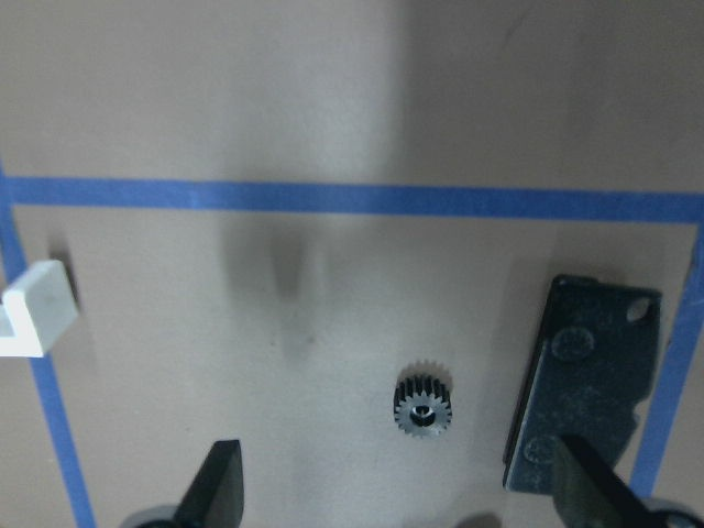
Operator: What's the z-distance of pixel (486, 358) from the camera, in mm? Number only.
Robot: 206
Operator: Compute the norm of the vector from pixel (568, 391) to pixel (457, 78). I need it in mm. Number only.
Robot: 125
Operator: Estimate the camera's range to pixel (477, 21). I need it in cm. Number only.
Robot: 16
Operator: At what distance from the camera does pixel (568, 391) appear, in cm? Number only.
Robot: 20
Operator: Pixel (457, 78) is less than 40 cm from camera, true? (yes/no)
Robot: yes
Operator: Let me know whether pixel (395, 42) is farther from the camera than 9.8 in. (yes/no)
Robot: no
